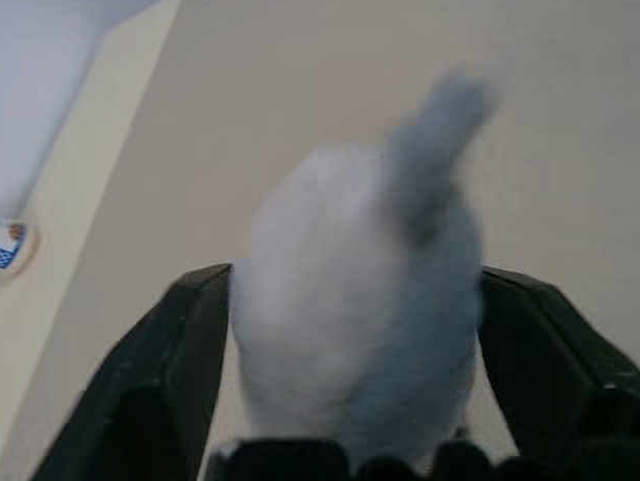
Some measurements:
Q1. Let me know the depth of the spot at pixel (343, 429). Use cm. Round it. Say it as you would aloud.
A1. Eight centimetres

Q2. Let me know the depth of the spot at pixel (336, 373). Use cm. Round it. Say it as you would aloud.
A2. Seven centimetres

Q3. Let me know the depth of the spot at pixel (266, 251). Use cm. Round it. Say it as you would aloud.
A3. Nine centimetres

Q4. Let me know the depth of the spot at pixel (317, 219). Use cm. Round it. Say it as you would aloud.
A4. Eight centimetres

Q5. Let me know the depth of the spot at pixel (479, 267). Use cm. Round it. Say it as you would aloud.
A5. Nine centimetres

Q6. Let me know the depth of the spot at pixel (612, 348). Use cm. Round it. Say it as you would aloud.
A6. Six centimetres

